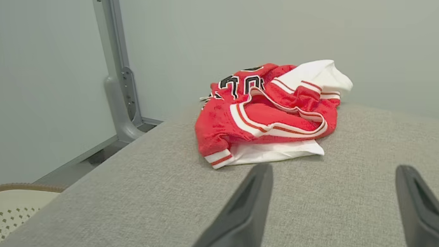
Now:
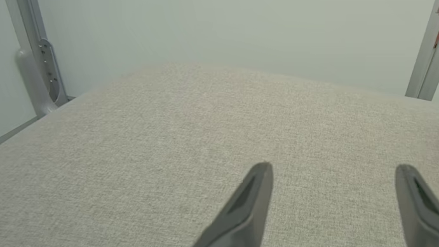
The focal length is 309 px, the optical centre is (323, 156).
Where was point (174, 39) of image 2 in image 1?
[238, 67]
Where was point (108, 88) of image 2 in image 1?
[194, 113]
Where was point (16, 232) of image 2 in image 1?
[137, 232]
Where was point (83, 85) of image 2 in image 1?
[156, 107]
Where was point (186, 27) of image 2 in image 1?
[250, 57]
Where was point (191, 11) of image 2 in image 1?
[255, 43]
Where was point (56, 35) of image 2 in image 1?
[137, 64]
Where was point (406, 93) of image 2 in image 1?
out of view
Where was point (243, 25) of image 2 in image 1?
[302, 54]
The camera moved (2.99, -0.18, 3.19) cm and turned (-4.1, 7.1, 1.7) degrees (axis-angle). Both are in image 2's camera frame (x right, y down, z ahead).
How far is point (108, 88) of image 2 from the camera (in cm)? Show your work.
In image 1: (194, 113)
Lens distortion: too large to triangulate
Estimated depth ≈ 39.8 cm
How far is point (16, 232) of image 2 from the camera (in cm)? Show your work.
In image 1: (137, 232)
Lens distortion: too large to triangulate
Estimated depth ≈ 20.3 cm
